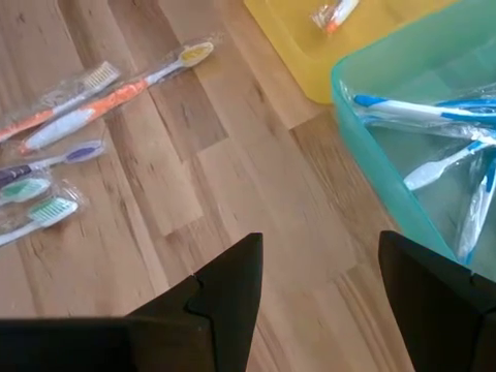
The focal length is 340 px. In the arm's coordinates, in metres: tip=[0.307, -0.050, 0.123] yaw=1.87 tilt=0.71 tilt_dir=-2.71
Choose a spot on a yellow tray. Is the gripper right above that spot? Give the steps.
Yellow tray: at (310, 51)
Where the gripper would land: (331, 276)
Gap right in the picture ≈ -0.013 m
Gap up in the picture ≈ 0.190 m
Picture right, in the arm's axes = (cos(yaw), sin(yaw)) = (cos(1.87), sin(1.87)) = (-0.295, 0.956)
Picture up, in the arm's axes = (-sin(yaw), cos(yaw)) = (-0.956, -0.295)
Move = gap right × picture right + gap up × picture up = -0.013 × (-0.295, 0.956) + 0.190 × (-0.956, -0.295) = (-0.178, -0.068) m
Goal = tip + move = (0.307, -0.050) + (-0.178, -0.068) = (0.129, -0.118) m
Distance to move = √((-0.178)² + (-0.068)²) = 0.191 m
Lined up (within 0.02 m)? 0.191 ≥ 0.02, so no
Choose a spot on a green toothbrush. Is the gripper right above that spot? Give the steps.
Green toothbrush: at (53, 210)
Where the gripper would land: (331, 276)
Gap right in the picture ≈ -0.206 m
Gap up in the picture ≈ 0.046 m
Picture right, in the arm's axes = (cos(yaw), sin(yaw)) = (cos(1.87), sin(1.87)) = (-0.295, 0.956)
Picture up, in the arm's axes = (-sin(yaw), cos(yaw)) = (-0.956, -0.295)
Move = gap right × picture right + gap up × picture up = -0.206 × (-0.295, 0.956) + 0.046 × (-0.956, -0.295) = (0.017, -0.211) m
Goal = tip + move = (0.307, -0.050) + (0.017, -0.211) = (0.324, -0.261) m
Distance to move = √(0.017² + (-0.211)²) = 0.212 m
Lined up (within 0.02 m)? 0.212 ≥ 0.02, so no
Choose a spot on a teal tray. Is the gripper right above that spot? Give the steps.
Teal tray: at (445, 56)
Where the gripper would land: (331, 276)
Gap right in the picture ≈ 0.100 m
Gap up in the picture ≈ 0.175 m
Picture right, in the arm's axes = (cos(yaw), sin(yaw)) = (cos(1.87), sin(1.87)) = (-0.295, 0.956)
Picture up, in the arm's axes = (-sin(yaw), cos(yaw)) = (-0.956, -0.295)
Move = gap right × picture right + gap up × picture up = 0.100 × (-0.295, 0.956) + 0.175 × (-0.956, -0.295) = (-0.197, 0.044) m
Goal = tip + move = (0.307, -0.050) + (-0.197, 0.044) = (0.110, -0.006) m
Distance to move = √((-0.197)² + 0.044²) = 0.202 m
Lined up (within 0.02 m)? 0.202 ≥ 0.02, so no
